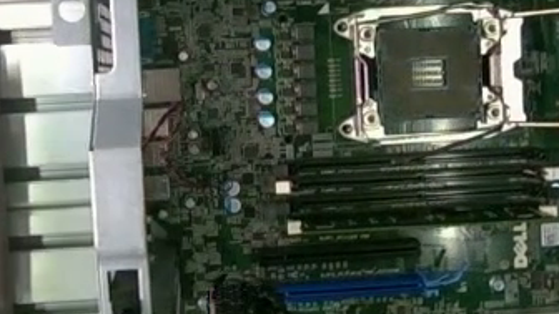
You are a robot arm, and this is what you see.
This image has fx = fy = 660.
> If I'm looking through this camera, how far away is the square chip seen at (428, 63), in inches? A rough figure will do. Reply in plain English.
In this image, the depth of the square chip seen at (428, 63) is roughly 14 inches.
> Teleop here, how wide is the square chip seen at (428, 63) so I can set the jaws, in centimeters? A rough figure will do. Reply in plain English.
The square chip seen at (428, 63) is roughly 6 centimeters across.
